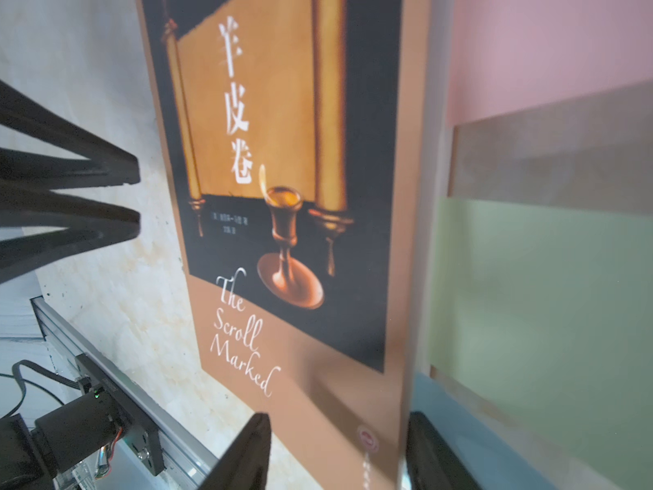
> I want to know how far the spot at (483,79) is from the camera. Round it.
0.07m.
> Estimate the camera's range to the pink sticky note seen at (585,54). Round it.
Depth: 0.06m.
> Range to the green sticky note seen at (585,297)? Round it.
About 0.07m from the camera.
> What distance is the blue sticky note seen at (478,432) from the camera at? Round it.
It's 0.09m away.
